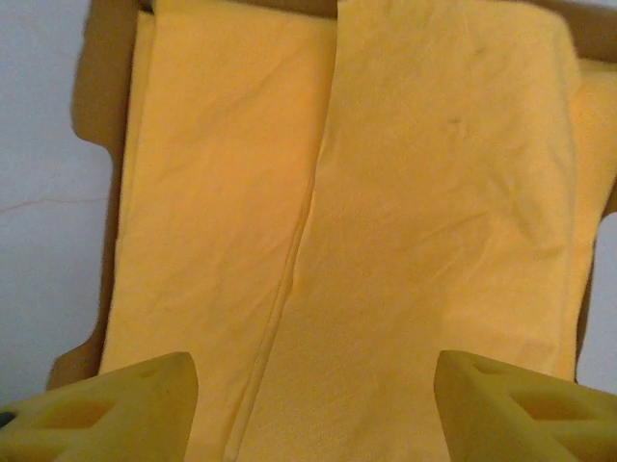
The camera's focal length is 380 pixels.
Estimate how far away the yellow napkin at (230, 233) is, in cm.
15.9
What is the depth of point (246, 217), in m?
0.157
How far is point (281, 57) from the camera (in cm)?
15.1
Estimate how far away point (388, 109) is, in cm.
15.0
